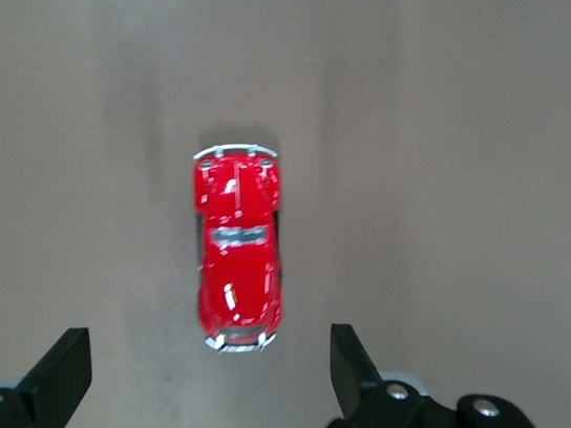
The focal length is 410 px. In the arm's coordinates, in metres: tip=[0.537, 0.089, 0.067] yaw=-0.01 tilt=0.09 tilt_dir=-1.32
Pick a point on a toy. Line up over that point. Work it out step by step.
Toy: pixel (238, 252)
Where the gripper would land: (215, 290)
Offset right in the image ≈ 0.012 m
Offset up in the image ≈ 0.020 m
Image right, in the arm's axes = (cos(yaw), sin(yaw)) = (cos(-0.01), sin(-0.01)) = (1.000, -0.010)
Image up, in the arm's axes = (-sin(yaw), cos(yaw)) = (0.010, 1.000)
Move = offset right × image right + offset up × image up = 0.012 × (1.000, -0.010) + 0.020 × (0.010, 1.000) = (0.012, 0.020) m
Goal = tip + move = (0.537, 0.089) + (0.012, 0.020) = (0.549, 0.109) m
Length of the move = √(0.012² + 0.020²) = 0.023 m
Lined up before moving (within 0.02 m)? 0.023 ≥ 0.02, so no
